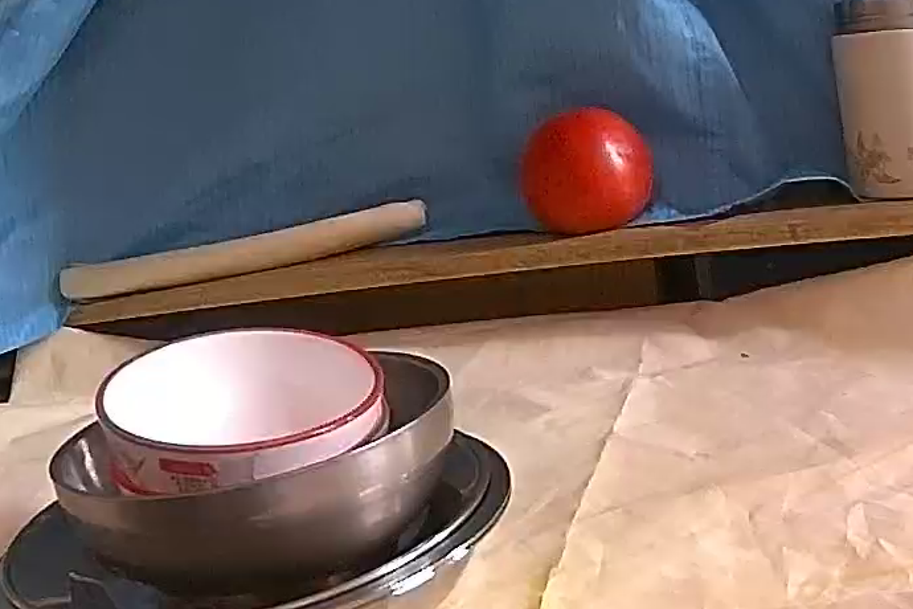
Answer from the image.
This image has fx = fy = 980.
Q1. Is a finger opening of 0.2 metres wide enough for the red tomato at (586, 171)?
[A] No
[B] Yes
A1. [B]

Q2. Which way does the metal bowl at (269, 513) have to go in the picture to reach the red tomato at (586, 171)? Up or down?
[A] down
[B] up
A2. [B]

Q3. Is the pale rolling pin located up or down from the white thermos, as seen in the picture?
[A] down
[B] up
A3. [A]

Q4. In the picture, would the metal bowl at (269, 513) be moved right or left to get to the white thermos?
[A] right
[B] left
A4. [A]

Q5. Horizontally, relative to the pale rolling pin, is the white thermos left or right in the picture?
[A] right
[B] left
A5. [A]

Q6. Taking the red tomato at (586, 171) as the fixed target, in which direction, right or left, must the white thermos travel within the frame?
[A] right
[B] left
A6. [B]

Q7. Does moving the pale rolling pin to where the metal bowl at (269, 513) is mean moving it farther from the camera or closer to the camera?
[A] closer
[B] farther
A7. [A]

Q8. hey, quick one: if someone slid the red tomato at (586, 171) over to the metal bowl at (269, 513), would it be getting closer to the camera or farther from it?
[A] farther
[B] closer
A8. [B]

